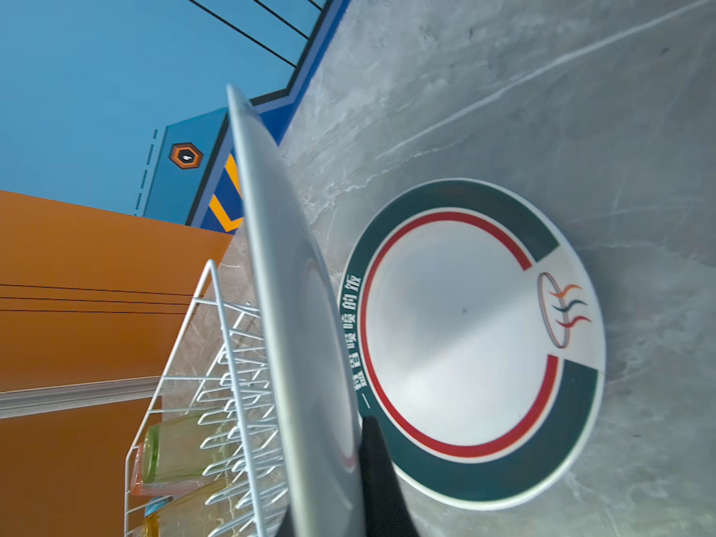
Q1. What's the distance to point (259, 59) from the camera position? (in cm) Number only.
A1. 39.9

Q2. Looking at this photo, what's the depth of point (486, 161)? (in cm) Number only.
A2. 21.5

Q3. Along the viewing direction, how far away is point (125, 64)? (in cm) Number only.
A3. 35.2

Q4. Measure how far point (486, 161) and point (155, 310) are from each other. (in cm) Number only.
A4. 75.3

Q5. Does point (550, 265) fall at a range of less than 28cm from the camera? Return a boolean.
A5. True

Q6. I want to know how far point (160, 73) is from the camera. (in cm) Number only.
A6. 37.1

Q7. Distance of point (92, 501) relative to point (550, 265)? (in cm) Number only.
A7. 104.4

